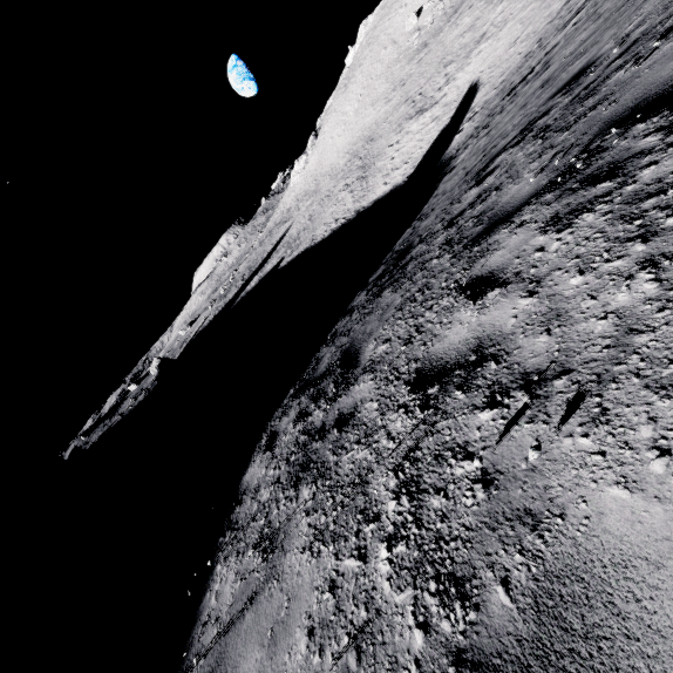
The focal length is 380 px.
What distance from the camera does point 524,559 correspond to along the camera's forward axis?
5.25 ft

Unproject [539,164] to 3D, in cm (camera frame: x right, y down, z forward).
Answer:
(240, -203, 438)

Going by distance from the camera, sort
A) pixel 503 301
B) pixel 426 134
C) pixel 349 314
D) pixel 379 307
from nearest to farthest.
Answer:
pixel 503 301
pixel 379 307
pixel 349 314
pixel 426 134

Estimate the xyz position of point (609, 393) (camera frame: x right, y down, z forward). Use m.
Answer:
(1.26, 0.26, 1.75)

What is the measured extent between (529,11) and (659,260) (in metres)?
32.5

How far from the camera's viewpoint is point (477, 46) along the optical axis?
3094 centimetres

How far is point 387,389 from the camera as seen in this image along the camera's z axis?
375cm

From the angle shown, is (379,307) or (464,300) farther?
(379,307)

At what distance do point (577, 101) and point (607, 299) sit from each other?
4431mm

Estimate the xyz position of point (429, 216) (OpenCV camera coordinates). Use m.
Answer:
(2.48, -3.20, 9.88)

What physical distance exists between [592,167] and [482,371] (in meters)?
2.11

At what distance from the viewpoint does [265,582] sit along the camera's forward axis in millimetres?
3230

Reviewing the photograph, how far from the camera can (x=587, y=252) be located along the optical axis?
251cm

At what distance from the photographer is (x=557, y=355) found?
84.9 inches

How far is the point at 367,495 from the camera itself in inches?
113

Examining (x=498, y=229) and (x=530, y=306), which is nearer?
(x=530, y=306)

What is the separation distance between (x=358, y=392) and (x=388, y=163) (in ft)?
125

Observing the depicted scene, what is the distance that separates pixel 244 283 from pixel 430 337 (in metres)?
73.7

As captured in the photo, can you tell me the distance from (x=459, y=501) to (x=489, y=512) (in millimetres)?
225

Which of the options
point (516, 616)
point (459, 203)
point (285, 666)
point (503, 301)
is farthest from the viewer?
point (459, 203)

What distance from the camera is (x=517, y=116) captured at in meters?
8.98

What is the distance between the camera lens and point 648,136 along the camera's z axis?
280cm

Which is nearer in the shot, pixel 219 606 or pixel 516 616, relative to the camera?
pixel 516 616
